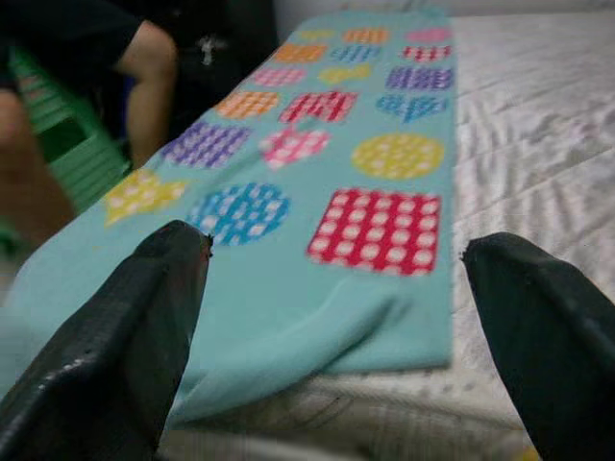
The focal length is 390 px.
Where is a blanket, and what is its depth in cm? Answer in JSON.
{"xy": [317, 289], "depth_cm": 37.1}
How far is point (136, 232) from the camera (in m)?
0.476
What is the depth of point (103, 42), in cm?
89.4
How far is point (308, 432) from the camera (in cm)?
29.9
